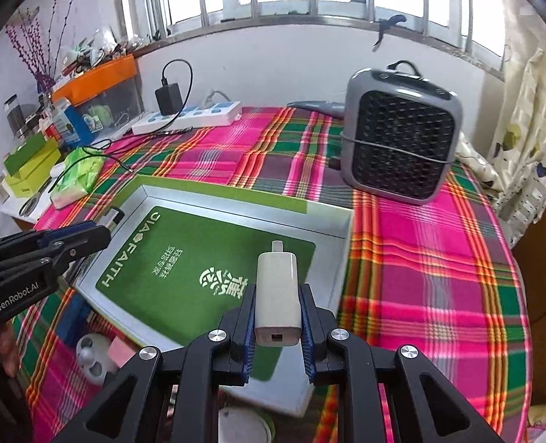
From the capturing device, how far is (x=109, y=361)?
115 millimetres

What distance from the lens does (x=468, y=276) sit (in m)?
0.154

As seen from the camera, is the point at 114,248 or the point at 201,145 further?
the point at 201,145

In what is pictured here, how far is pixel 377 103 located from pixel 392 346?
0.634 ft

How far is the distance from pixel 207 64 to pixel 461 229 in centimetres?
66.1

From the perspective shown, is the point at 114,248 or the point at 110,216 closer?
the point at 110,216

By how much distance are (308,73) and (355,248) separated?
489 mm

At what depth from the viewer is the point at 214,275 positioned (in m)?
0.177

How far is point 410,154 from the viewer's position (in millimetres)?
178

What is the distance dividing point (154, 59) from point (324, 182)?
2.141 feet

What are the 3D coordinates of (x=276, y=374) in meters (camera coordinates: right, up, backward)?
(0.002, -0.098, -0.123)

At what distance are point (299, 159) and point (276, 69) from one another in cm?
37.3

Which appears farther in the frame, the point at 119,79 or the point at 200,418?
the point at 119,79

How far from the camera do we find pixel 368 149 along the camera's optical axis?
0.640ft

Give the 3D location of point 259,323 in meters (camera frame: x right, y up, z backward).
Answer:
(-0.006, -0.043, -0.089)

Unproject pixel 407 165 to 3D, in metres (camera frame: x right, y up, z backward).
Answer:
(0.127, 0.055, -0.187)

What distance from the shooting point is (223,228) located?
21.2 cm

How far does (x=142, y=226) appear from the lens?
8.81 inches

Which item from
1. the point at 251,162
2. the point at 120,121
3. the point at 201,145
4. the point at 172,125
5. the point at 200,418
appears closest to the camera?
the point at 200,418

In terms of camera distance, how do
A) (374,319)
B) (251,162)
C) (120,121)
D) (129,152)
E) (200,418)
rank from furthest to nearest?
(120,121) > (129,152) > (251,162) > (374,319) > (200,418)

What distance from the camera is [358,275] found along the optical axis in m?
0.170

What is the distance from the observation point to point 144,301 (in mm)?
162
